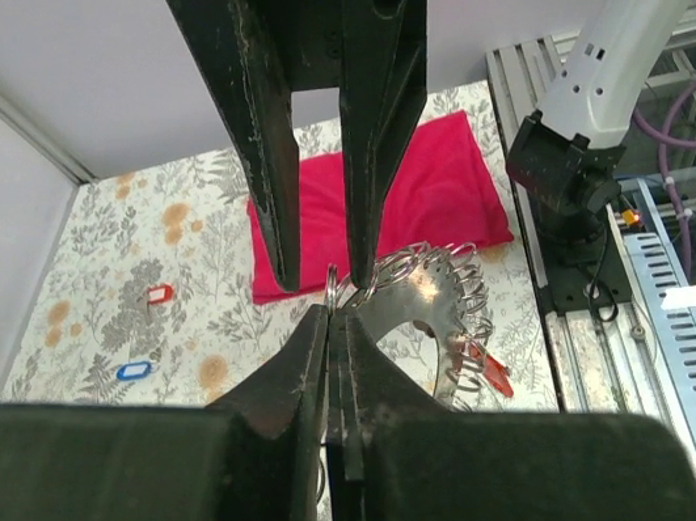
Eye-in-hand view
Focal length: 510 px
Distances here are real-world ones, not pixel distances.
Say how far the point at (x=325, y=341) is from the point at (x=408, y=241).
477 millimetres
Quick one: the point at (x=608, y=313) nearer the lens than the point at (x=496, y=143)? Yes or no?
Yes
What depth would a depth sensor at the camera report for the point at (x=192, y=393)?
589 millimetres
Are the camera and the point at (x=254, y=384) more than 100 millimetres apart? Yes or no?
No
